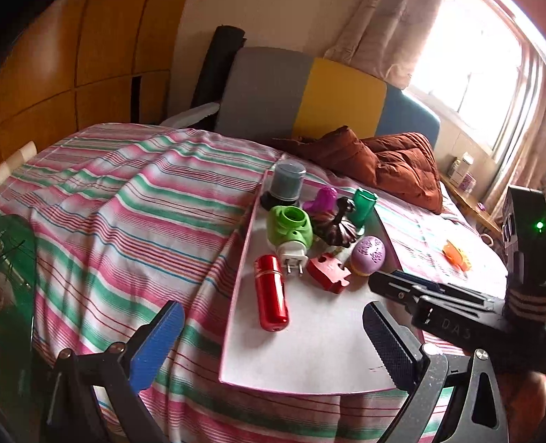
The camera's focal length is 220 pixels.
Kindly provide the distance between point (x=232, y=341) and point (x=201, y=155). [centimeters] around 36.2 centimeters
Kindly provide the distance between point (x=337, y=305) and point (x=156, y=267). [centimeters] around 19.1 centimeters
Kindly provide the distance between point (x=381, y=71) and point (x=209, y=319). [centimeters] around 121.7 centimeters
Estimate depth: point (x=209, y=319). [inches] around 6.4 inches
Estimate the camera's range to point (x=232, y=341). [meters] around 0.153 meters
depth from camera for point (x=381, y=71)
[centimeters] around 78.4 centimeters
